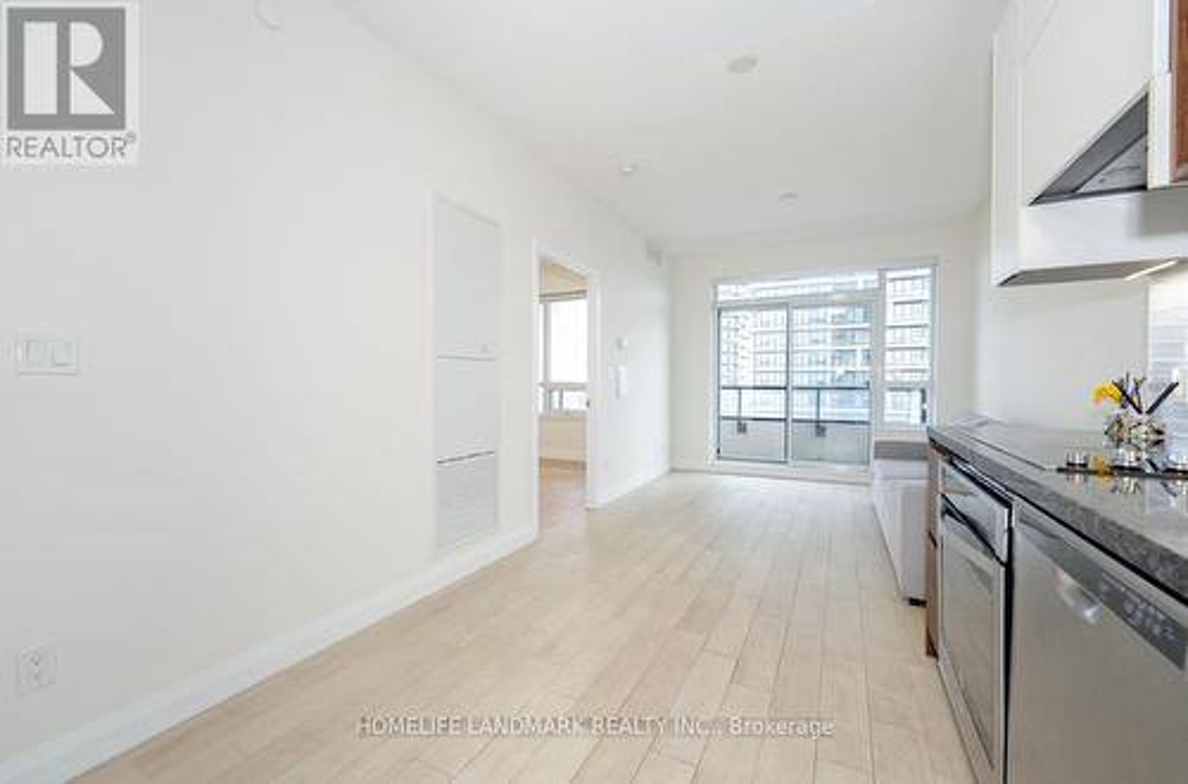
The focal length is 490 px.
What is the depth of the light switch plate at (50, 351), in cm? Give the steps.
Edge pixels: (16, 353), (77, 355)
True span ≈ 17.2 cm
Span in the image = √((77 − 16)² + (355 − 353)²) = 61 px
Depth = focal length × true span / span in the image = 490 × 17.2 / 61 = 138.2 cm
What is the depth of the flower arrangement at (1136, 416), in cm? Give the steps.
Edge pixels: (1093, 390), (1178, 390)
True span ≈ 23.2 cm
Span in the image = 1178 − 1093 = 85 px
Depth = focal length × true span / span in the image = 490 × 23.2 / 85 = 133.7 cm
